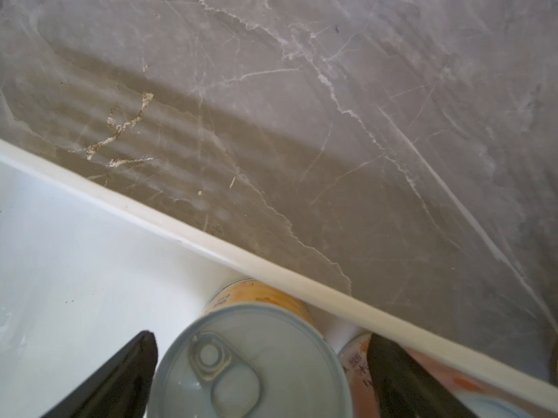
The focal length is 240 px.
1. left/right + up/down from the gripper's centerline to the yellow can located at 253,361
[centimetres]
left 0.2 cm; down 0.2 cm
